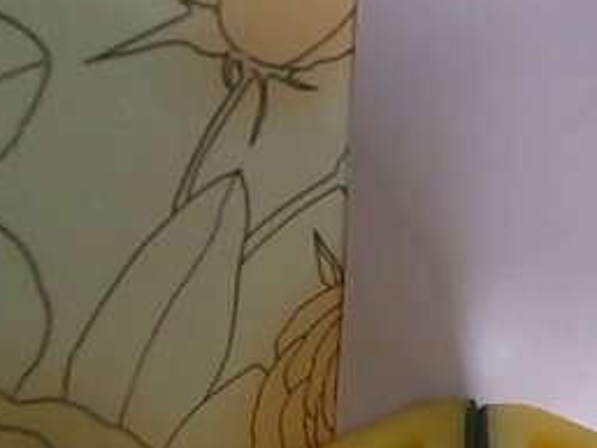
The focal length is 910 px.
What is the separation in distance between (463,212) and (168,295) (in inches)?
1.15

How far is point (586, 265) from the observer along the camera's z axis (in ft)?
0.304

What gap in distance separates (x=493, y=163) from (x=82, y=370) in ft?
0.130

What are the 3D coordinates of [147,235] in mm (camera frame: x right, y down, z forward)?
(-10, 1, 65)

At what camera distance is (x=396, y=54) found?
7.2 centimetres

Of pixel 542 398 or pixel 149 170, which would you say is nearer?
pixel 149 170

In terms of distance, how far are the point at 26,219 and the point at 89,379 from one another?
0.044ft

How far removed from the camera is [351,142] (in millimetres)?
73

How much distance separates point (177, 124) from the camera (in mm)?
63

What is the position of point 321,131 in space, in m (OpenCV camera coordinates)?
(0.002, -0.007, 0.071)

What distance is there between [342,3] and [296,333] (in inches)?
1.08

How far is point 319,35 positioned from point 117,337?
0.026 metres

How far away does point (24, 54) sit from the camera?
0.056 metres

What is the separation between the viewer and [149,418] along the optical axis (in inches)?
2.82

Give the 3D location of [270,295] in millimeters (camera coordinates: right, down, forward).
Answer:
(-2, 6, 74)

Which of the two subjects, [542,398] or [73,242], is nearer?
[73,242]

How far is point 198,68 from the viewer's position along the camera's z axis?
6.2cm

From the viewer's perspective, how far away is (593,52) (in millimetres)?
83

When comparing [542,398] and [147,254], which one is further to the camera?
[542,398]

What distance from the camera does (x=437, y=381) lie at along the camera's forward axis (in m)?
0.091
